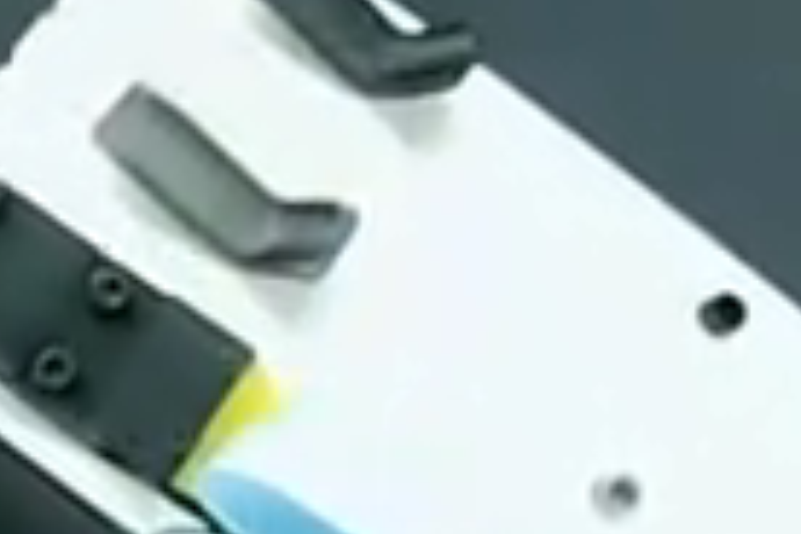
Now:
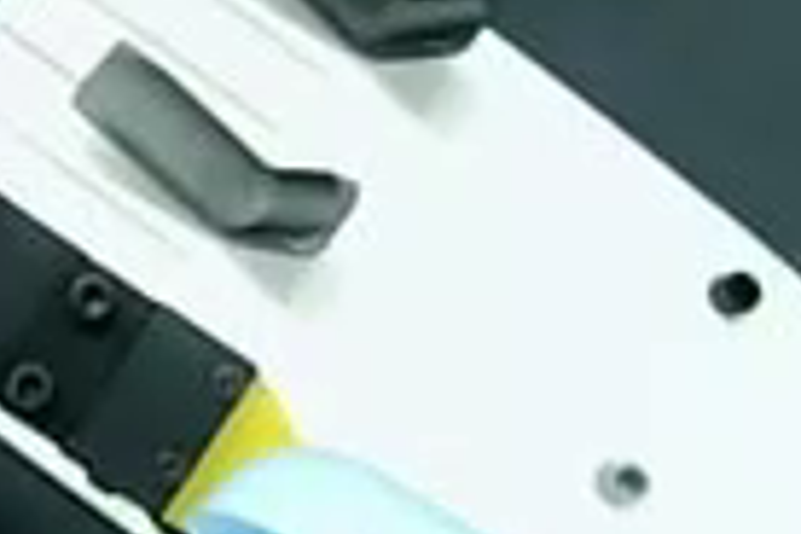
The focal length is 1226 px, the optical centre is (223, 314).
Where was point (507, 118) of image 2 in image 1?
[500, 150]
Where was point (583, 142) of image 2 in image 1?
[573, 172]
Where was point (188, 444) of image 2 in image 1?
[196, 415]
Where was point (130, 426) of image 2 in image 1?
[145, 404]
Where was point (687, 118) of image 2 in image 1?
[674, 149]
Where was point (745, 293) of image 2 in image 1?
[732, 314]
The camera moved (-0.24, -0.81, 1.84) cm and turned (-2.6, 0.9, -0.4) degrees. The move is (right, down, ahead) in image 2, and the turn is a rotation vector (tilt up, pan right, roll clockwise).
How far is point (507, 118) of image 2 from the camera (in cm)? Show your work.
In image 1: (500, 150)
Lens distortion: too large to triangulate
Depth ~ 31.2 cm
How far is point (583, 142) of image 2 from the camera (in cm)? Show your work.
In image 1: (573, 172)
Lens distortion: too large to triangulate
Depth ~ 31.3 cm
